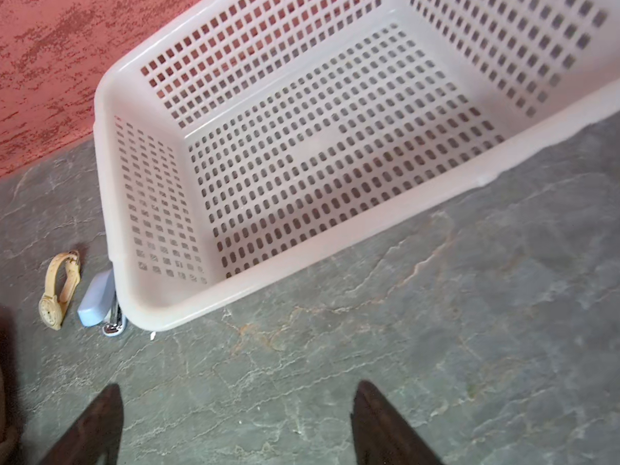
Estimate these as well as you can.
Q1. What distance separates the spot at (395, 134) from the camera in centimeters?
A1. 34 cm

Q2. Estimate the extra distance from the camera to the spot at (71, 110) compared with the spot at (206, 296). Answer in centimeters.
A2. 21 cm

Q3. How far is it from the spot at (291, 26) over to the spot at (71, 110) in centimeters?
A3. 32 cm

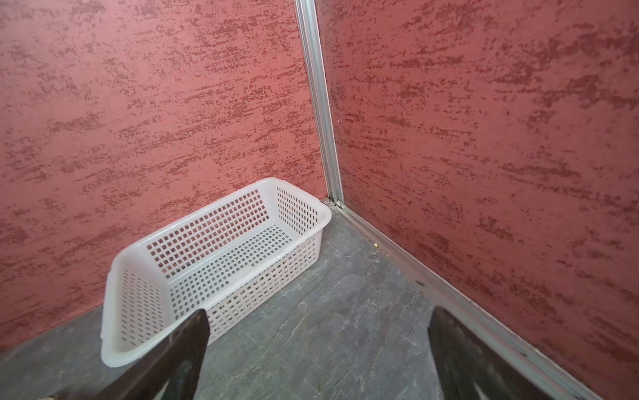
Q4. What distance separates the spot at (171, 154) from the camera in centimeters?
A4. 46 cm

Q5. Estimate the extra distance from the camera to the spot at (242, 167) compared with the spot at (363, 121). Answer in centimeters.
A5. 7 cm

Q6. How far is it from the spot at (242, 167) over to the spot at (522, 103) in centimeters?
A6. 50 cm

